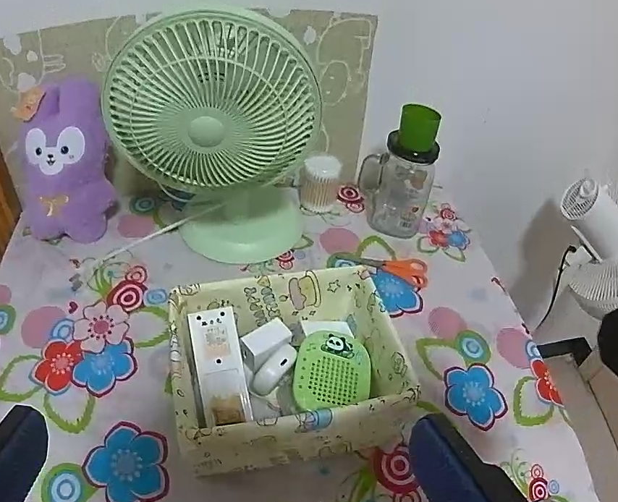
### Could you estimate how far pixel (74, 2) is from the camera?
roughly 45 centimetres

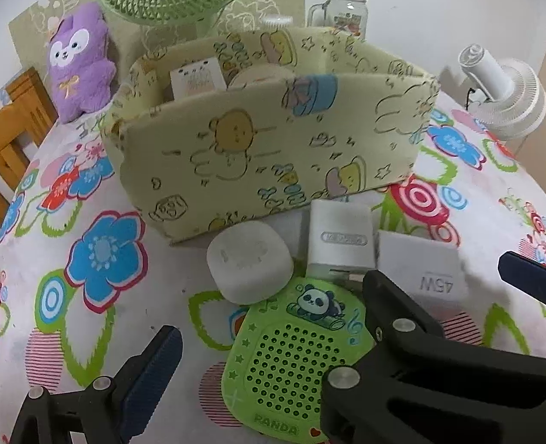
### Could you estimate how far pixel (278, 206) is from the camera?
roughly 18 centimetres

